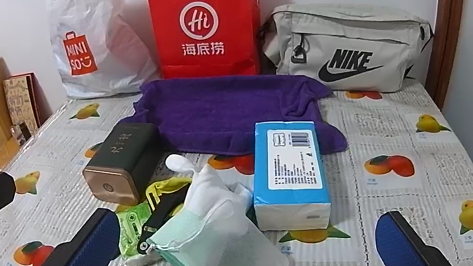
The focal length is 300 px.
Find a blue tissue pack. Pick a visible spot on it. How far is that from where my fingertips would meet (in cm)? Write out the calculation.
Where the fingertips would meet: pixel (250, 208), depth: about 12.9 cm
Blue tissue pack: pixel (289, 180), depth: about 35.5 cm
Forward = object depth - fingertip depth = 35.5 - 12.9 = 22.6 cm
Right of the fingertips: about 4.8 cm
Down from the fingertips: about 2.9 cm
Total distance = sqrt(forward^2 + right^2 + down^2) = sqrt(22.6^2 + 4.8^2 + 2.9^2) = 23.3 cm
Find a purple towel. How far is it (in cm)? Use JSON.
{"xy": [210, 115], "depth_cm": 58.3}
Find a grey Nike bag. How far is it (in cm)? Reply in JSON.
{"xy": [349, 47], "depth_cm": 59.1}
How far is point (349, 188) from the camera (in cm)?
41.1
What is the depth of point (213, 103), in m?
0.617
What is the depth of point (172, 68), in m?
0.688
